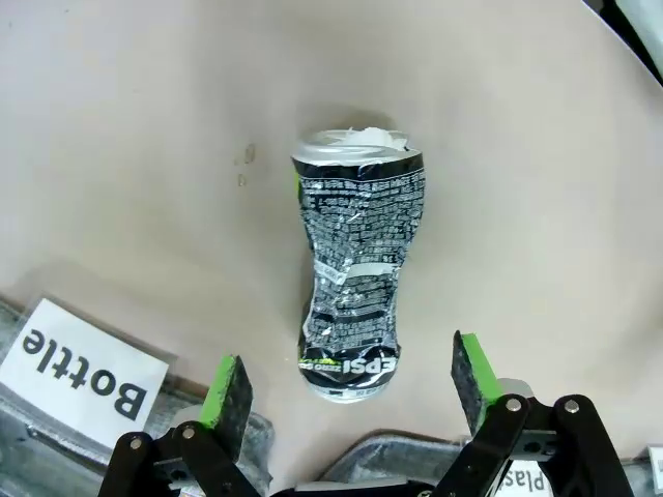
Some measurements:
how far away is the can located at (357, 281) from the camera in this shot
That's 0.171m.

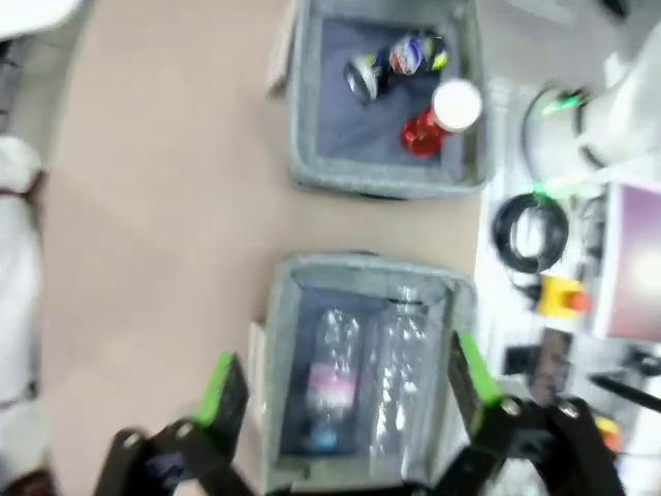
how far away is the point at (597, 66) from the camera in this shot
That's 1.338m.

